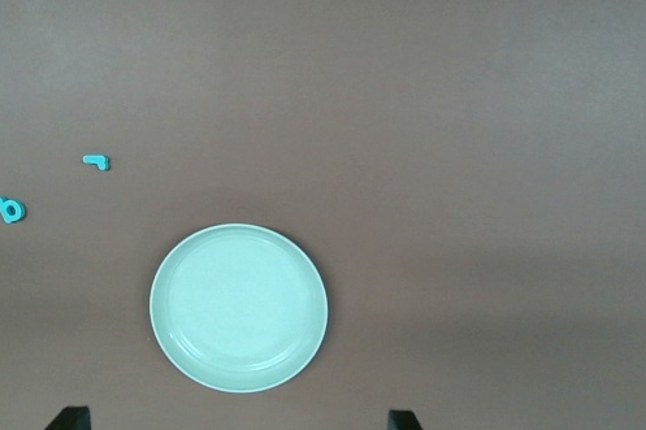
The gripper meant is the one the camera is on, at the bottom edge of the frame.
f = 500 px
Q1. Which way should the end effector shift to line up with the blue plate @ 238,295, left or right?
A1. Hmm, left.

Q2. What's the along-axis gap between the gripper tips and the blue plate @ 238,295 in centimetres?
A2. Roughly 40.9 cm.

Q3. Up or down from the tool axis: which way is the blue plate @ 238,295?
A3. Go down.

